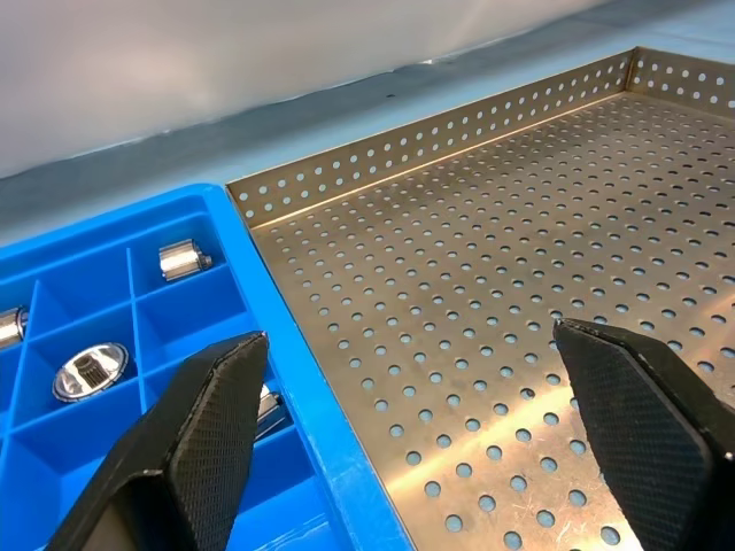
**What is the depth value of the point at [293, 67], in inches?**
20.4 in

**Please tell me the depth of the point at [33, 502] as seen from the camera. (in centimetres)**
18.2 cm

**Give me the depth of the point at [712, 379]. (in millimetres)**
220 mm

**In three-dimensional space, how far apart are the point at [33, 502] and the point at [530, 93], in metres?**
0.450 m

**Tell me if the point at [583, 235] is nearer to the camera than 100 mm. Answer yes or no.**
no

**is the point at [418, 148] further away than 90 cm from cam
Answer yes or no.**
no

